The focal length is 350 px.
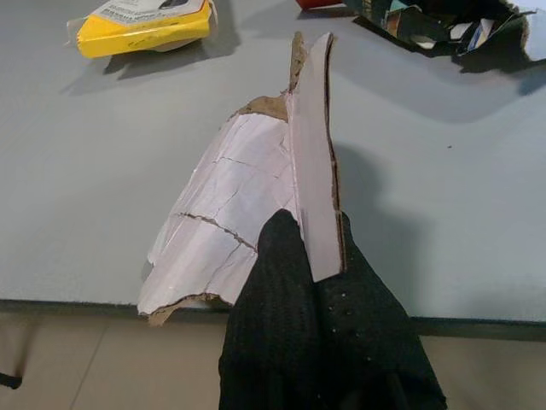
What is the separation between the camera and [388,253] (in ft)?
0.433

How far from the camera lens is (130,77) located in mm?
274

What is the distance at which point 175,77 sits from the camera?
259 millimetres

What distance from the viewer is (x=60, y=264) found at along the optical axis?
6.30 inches

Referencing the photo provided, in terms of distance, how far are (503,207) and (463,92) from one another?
0.079m

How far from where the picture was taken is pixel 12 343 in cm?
87.3

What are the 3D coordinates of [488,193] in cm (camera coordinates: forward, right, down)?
(14.0, 8.6, -0.5)

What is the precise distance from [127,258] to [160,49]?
0.201 m

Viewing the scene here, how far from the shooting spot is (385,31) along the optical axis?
24.2 centimetres

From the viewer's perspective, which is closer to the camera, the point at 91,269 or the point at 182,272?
the point at 182,272

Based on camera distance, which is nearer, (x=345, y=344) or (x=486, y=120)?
(x=345, y=344)

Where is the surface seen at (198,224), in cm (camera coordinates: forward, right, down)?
(12.0, -2.8, 0.7)

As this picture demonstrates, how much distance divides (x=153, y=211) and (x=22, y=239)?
7.2 centimetres

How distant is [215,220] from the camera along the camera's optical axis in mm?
118

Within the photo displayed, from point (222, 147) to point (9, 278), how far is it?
121mm

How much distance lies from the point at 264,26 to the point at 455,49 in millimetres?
153

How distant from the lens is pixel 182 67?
0.874 feet

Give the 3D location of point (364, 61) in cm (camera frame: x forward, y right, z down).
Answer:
(22.2, 5.6, -9.2)

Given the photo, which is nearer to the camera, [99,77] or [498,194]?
[498,194]

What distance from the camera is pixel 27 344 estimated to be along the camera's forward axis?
0.865 metres

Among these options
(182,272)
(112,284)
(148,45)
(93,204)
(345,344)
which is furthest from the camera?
(148,45)

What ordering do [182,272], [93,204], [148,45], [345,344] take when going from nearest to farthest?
[345,344] < [182,272] < [93,204] < [148,45]

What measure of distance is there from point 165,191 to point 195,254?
73mm
